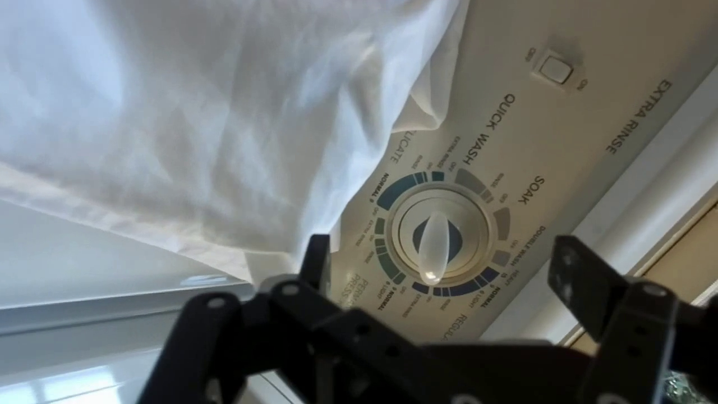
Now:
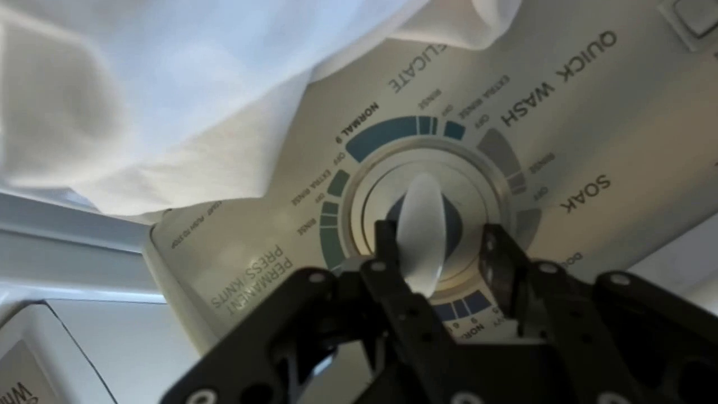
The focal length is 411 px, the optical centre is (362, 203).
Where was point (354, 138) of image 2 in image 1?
[380, 196]
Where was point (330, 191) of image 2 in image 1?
[376, 232]
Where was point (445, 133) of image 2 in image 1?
[433, 179]
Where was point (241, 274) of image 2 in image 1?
[340, 296]
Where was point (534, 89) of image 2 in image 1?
[476, 139]
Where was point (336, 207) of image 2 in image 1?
[383, 240]
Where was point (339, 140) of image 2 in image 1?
[371, 200]
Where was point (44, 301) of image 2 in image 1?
hidden
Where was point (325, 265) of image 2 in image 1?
[388, 276]
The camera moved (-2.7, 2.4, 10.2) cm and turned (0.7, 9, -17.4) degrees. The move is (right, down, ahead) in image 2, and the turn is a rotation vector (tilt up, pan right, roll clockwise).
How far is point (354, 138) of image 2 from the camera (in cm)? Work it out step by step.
In image 1: (380, 196)
Lens distortion: small
With the camera's turn undone = (380, 196) rotated by (-0.7, -9, 17.4) degrees = (317, 197)
Disparity in y = 197 - 138 = 59 px
Pixels from centre = 197 - 203 = -6 px
Depth = (focal length * move down - pixels from centre * move ahead) / disparity = (411 * 2.4 - (-6) * 10.2) / 59 = (986.4 - (-61.2)) / 59 = 1047.6 / 59 = 17.8 cm
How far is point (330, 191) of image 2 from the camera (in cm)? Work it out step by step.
In image 1: (376, 232)
Lens distortion: small
With the camera's turn undone = (376, 232) rotated by (-0.7, -9, 17.4) degrees = (302, 230)
Disparity in y = 230 - 191 = 39 px
Pixels from centre = 230 - 203 = 27 px
Depth = (focal length * move down - pixels from centre * move ahead) / disparity = (411 * 2.4 - 27 * 10.2) / 39 = (986.4 - 275.4) / 39 = 711 / 39 = 18.2 cm
